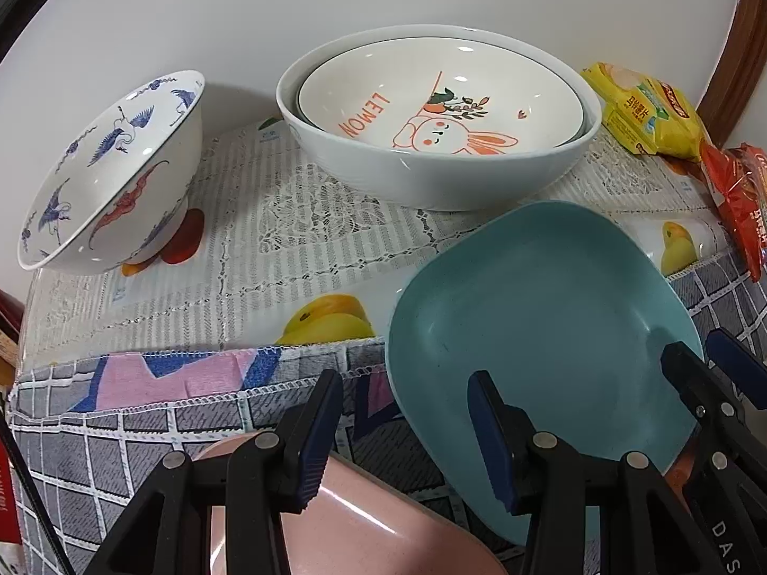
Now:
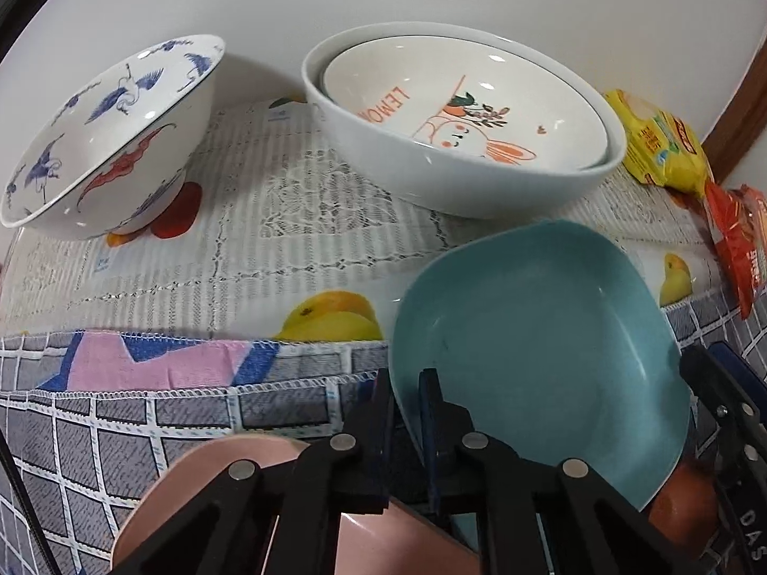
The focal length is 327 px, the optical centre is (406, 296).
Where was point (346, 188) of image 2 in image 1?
[335, 197]
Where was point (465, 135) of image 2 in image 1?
[445, 131]
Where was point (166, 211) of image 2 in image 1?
[173, 238]
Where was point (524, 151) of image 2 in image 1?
[506, 137]
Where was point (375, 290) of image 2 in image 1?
[367, 290]
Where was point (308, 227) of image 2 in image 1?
[302, 238]
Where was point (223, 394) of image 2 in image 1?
[234, 398]
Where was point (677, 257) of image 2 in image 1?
[677, 224]
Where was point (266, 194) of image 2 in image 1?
[262, 212]
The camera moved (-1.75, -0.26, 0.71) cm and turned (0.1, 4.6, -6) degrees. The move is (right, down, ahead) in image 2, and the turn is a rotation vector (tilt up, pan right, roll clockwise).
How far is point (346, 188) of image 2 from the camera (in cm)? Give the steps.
Match in image 1: (335, 197)
Lens distortion: small
Without the rotation = (335, 197) rotated by (-0.1, -4.6, 6) degrees = (318, 187)
Disparity in x = 318 - 346 = -28 px
Pixels from centre = 318 - 406 = -88 px
Depth = (focal length * move right - pixels from centre * move ahead) / disparity = (327 * (-1.75) - (-88) * 0.71) / (-28) = (-572.25 - (-62.48)) / (-28) = -509.77 / (-28) = 18.2 cm
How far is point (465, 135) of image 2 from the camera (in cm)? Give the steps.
Match in image 1: (445, 131)
Lens distortion: too large to triangulate
Depth by eye ~ 20.3 cm
